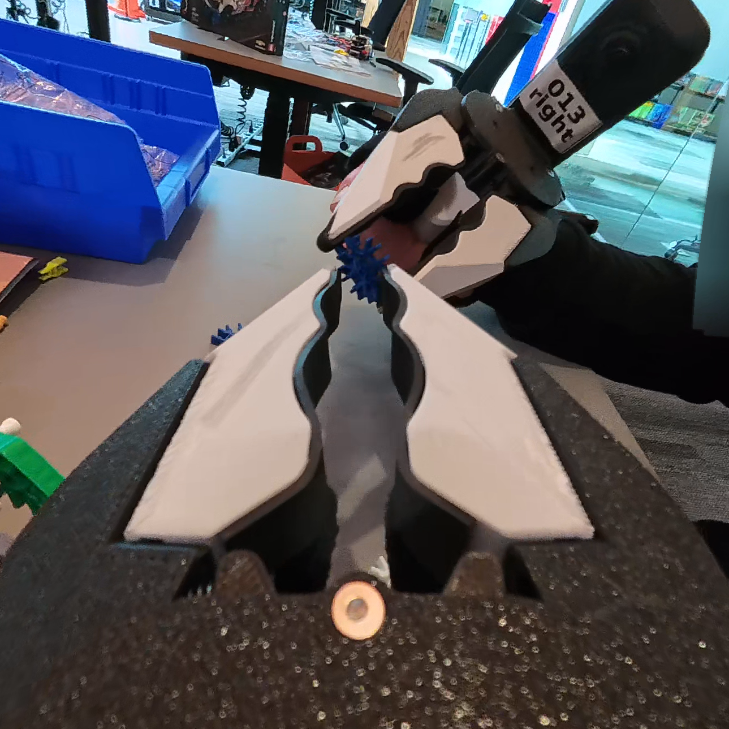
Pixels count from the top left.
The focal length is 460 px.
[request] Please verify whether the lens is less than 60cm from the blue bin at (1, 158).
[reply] Yes
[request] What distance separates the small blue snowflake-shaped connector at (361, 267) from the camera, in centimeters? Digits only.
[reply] 15.1
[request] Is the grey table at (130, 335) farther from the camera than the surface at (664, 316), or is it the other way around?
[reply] surface at (664, 316)
